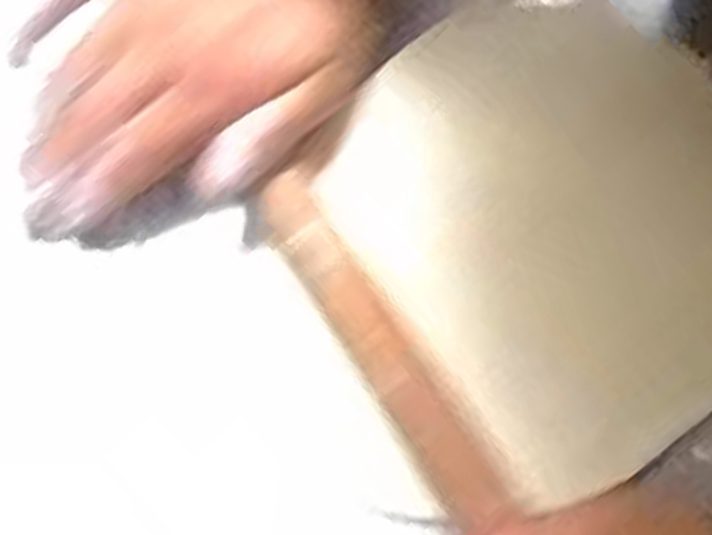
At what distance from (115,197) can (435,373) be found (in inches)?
5.40

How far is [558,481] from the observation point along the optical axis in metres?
0.42

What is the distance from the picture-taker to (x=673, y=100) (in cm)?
48.2

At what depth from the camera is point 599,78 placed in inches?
18.99

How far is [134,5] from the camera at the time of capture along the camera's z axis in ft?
1.40

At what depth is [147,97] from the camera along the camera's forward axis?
0.43 m

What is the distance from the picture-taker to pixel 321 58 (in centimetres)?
42.9

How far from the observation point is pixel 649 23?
1.607 feet

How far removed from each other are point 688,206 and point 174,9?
0.22 metres

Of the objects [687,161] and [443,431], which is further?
[687,161]

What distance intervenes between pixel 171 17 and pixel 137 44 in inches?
0.66

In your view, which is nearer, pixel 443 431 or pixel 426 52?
pixel 443 431

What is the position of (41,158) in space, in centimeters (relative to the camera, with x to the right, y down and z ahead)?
(-11.9, -4.1, 43.8)

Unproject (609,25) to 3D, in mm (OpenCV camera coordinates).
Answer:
(107, -102, 488)

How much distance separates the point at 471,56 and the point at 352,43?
0.06 metres

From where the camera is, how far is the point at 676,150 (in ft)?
1.56

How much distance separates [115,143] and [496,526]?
0.645 ft

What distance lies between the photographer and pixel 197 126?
426 millimetres

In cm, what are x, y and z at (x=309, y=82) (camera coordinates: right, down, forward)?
(-1.7, -6.8, 42.7)

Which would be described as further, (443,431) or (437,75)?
(437,75)
